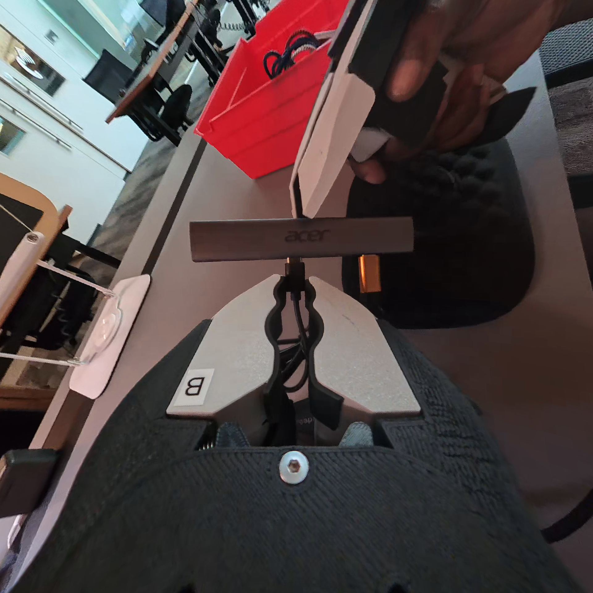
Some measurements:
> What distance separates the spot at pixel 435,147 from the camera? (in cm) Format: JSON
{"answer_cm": 15.9}
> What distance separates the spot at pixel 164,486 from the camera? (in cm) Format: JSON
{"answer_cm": 4.7}
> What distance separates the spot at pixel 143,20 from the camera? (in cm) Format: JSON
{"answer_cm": 400.2}
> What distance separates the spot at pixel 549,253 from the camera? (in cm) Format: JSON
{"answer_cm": 15.6}
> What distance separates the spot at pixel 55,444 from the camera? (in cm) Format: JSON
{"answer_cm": 41.9}
